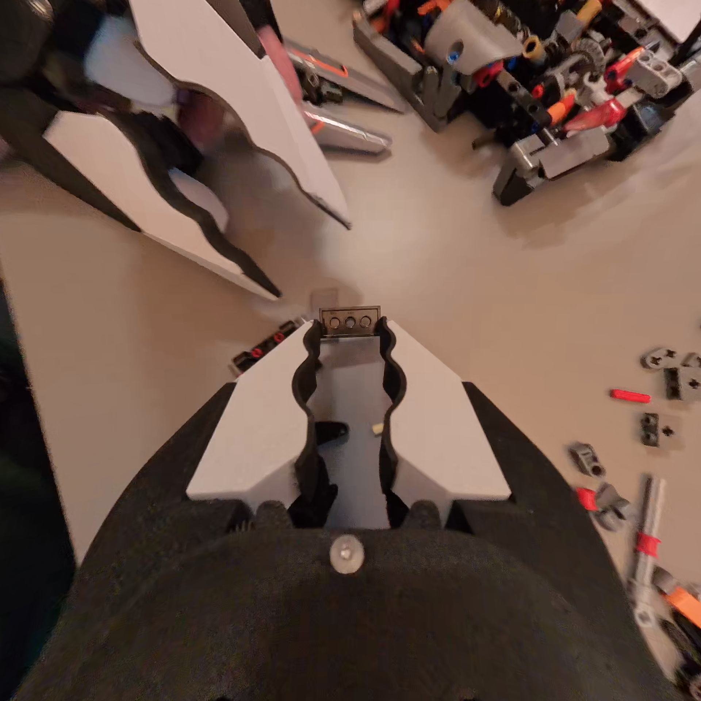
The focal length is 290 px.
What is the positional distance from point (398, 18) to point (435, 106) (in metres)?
0.07

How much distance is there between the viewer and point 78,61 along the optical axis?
0.11 metres

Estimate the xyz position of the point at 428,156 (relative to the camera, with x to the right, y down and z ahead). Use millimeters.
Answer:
(50, -124, 187)

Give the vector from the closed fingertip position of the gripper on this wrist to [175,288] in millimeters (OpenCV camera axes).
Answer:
(-117, -26, 44)

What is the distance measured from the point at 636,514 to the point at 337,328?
16.9 cm

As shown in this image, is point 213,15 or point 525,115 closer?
point 213,15

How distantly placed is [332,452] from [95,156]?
6.63 inches

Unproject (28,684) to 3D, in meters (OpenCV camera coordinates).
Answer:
(-0.044, 0.045, 0.040)

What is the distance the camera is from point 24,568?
196 millimetres

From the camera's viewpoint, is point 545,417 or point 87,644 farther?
point 545,417

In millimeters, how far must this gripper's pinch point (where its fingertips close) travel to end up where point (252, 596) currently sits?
121

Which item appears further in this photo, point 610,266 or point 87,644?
point 610,266

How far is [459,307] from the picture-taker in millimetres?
169

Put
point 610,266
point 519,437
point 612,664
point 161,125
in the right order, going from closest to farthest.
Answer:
1. point 612,664
2. point 519,437
3. point 161,125
4. point 610,266

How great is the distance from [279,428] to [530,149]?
0.574ft

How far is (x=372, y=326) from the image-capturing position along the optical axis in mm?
152

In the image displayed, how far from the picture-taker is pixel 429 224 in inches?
7.08

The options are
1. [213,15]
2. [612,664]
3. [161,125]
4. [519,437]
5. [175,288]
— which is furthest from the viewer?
[175,288]

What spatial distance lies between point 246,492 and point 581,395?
169mm

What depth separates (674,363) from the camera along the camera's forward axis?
148mm

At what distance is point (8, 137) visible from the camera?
112 mm

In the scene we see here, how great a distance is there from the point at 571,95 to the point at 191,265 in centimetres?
23.8

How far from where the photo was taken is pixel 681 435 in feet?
0.45

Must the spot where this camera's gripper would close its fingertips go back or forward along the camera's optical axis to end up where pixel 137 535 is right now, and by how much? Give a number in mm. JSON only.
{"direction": "back", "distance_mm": 97}

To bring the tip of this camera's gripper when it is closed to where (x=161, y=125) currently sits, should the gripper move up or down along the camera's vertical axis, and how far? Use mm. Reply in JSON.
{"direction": "up", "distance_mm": 93}

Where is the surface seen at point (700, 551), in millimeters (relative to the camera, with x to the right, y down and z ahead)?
(160, 92, 135)

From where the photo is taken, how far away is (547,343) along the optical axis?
0.523ft
